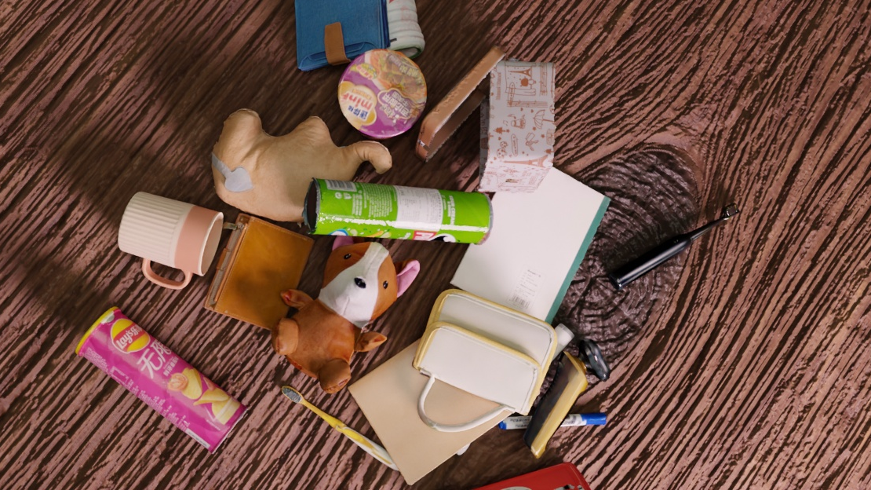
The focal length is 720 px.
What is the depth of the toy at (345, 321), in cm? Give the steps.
Edge pixels: (387, 249), (294, 366)
Real size: about 18.7 cm
Apparent size = sqrt((387 - 294)^2 + (366 - 249)^2) = 149 px
Distance = focal length * real size / apparent size = 720 * 18.7 / 149 = 90.4 cm
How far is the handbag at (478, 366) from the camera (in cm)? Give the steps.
Edge pixels: (490, 301), (441, 432)
Real size: about 17.7 cm
Apparent size = sqrt((490 - 441)^2 + (432 - 301)^2) = 140 px
Distance = focal length * real size / apparent size = 720 * 17.7 / 140 = 91.0 cm
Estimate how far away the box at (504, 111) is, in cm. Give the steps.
Edge pixels: (494, 47), (494, 192)
Real size: about 18.1 cm
Apparent size = 192 - 47 = 145 px
Distance = focal length * real size / apparent size = 720 * 18.1 / 145 = 89.9 cm
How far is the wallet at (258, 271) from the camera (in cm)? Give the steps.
Edge pixels: (276, 225), (240, 320)
Real size: about 13.1 cm
Apparent size = sqrt((276 - 240)^2 + (320 - 225)^2) = 102 px
Distance = focal length * real size / apparent size = 720 * 13.1 / 102 = 92.5 cm
